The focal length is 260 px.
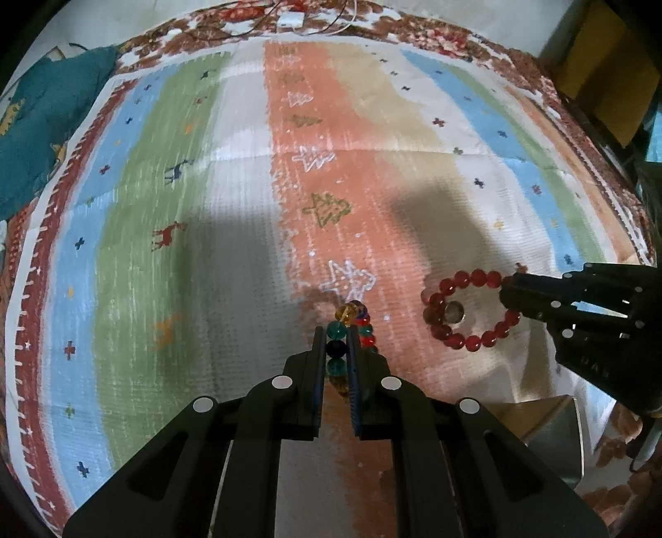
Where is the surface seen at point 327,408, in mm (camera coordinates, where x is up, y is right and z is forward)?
(-89, -6, 153)

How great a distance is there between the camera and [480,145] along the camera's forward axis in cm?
29.3

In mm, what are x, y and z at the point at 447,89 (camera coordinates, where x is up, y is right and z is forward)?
(360, 219, 364)

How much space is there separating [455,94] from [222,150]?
42.9 cm

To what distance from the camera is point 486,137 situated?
307mm

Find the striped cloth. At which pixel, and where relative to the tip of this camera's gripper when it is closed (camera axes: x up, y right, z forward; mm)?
(232, 257), offset (47, -79, 54)

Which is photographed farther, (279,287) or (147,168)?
(147,168)

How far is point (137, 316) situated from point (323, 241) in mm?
164

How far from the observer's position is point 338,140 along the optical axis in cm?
25.1

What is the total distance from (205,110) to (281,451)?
37.9 cm

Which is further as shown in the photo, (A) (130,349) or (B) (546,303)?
(A) (130,349)

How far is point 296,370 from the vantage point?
85 millimetres

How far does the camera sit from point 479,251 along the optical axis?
220 mm

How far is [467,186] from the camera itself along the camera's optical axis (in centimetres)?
25.2

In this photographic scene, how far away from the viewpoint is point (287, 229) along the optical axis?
0.199m

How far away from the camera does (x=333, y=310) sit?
179mm

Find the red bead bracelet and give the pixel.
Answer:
(464,308)

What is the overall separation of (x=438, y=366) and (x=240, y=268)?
167mm

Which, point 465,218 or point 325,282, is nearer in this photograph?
point 325,282
